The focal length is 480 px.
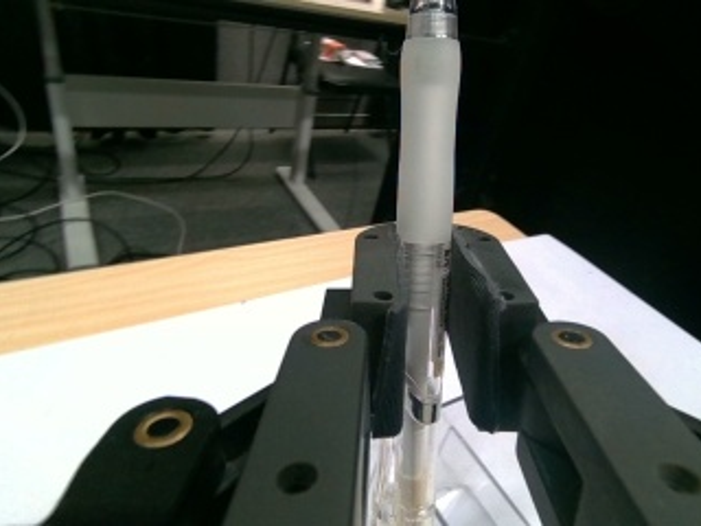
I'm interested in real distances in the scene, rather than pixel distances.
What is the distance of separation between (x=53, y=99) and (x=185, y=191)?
17.90 inches

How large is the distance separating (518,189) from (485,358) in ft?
2.89

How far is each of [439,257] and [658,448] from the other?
5.7 cm

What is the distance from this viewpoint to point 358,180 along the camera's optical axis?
1964 mm

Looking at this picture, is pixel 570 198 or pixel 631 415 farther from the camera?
pixel 570 198

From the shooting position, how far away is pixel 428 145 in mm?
97

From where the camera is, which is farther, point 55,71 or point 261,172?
point 261,172

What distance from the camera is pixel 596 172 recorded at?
722mm

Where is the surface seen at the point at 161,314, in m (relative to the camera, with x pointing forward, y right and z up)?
(0.369, -0.142, -0.039)

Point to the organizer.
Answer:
(463,465)

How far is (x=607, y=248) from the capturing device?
70.5cm

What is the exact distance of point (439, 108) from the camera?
0.10 metres

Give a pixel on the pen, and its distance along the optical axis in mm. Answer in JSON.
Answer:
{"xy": [426, 209], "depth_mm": 99}

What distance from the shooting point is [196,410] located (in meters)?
0.07

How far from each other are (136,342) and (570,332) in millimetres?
311

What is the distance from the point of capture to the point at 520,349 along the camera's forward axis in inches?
3.12

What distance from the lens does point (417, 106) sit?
0.317ft

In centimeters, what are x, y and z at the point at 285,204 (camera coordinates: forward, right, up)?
(172.8, -22.8, 20.9)
